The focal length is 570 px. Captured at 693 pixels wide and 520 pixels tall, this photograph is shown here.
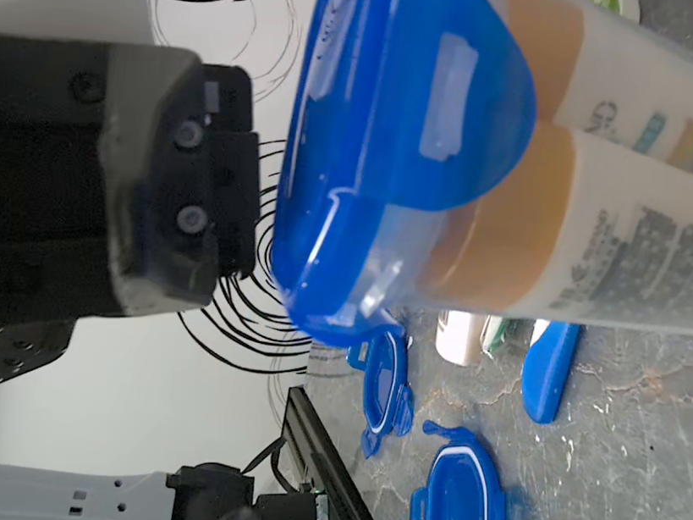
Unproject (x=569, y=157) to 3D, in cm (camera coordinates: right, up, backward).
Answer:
(3.8, 1.6, -9.1)

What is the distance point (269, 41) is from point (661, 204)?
0.818 meters

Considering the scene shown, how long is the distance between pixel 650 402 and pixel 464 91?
17.0 cm

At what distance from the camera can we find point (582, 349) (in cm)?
24.4

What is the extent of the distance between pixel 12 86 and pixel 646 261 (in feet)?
0.503

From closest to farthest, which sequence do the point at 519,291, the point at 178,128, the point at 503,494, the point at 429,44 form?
the point at 429,44 < the point at 519,291 < the point at 178,128 < the point at 503,494

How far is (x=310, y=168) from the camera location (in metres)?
0.109

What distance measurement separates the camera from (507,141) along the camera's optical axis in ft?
0.281

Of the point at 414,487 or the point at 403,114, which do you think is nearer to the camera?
the point at 403,114

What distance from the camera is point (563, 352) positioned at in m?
0.246

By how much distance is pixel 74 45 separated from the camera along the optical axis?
162 mm

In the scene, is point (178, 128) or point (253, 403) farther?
point (253, 403)

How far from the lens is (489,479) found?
0.298 meters

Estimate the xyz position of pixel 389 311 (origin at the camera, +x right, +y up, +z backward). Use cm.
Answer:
(0.9, -0.9, -10.6)

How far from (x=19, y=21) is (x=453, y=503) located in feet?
0.967

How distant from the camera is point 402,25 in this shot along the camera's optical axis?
8.1 centimetres

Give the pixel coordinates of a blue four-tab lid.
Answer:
[404, 96]

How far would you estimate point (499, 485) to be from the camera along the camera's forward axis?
0.972ft
